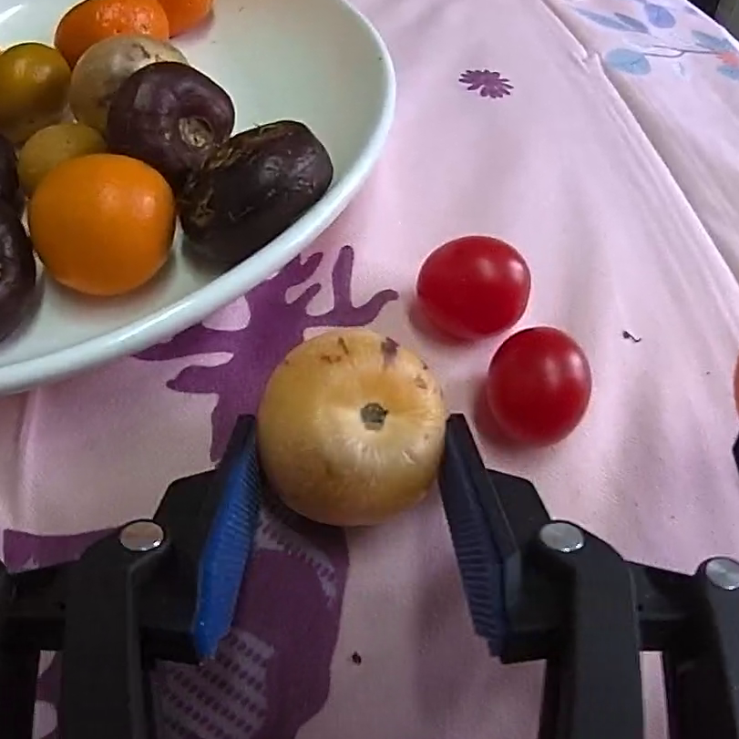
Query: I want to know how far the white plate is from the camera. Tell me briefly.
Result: About 22.1 cm.
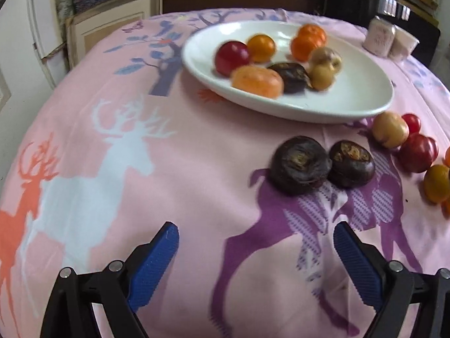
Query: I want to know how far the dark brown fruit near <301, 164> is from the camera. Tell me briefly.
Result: About 13.1 cm.
